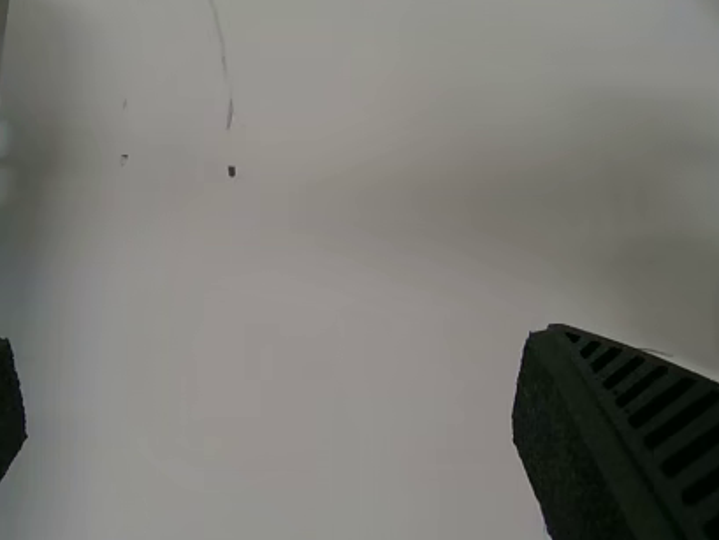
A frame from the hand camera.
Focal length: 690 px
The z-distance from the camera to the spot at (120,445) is 0.32 m.
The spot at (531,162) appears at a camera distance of 0.42 m.
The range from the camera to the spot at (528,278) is 0.39 m.
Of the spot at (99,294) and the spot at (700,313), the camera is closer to the spot at (99,294).
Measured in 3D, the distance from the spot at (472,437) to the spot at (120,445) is 0.18 m.
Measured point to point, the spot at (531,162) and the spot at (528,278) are 0.07 m apart.
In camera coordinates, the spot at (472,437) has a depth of 0.36 m.
